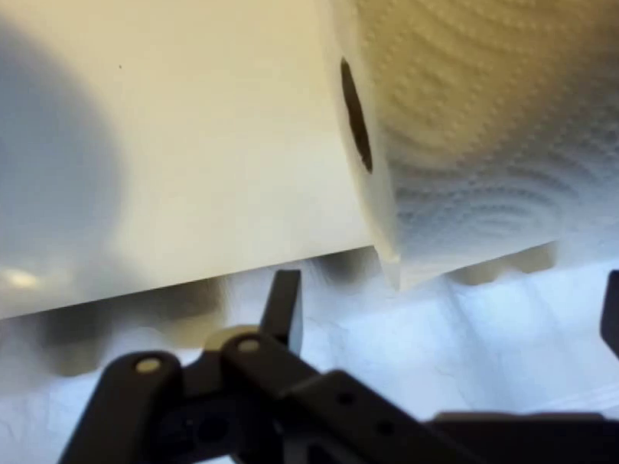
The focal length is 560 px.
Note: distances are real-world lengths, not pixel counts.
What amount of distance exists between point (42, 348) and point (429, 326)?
21.4 centimetres

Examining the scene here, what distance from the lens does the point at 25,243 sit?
27.3cm

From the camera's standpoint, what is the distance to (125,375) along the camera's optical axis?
0.350 feet

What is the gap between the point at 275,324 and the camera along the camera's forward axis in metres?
0.127

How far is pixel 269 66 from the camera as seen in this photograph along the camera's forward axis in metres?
0.231

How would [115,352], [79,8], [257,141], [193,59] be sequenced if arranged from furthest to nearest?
[115,352]
[257,141]
[193,59]
[79,8]

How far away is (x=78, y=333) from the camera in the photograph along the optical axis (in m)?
0.320

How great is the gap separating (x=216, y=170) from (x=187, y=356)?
10.9 cm

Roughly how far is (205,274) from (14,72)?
14.1 centimetres

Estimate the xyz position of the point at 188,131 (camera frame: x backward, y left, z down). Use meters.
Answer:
(-0.246, 0.052, -0.043)

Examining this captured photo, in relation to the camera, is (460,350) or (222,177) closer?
(222,177)

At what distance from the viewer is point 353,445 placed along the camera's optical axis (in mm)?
82

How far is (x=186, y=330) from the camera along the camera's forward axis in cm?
31.8

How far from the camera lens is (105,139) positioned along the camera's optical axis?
24.1 centimetres

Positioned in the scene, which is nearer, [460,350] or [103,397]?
[103,397]

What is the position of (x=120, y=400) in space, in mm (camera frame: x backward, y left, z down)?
(-100, 33, 29)

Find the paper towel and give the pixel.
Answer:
(545, 100)

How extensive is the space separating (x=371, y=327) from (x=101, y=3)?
209mm
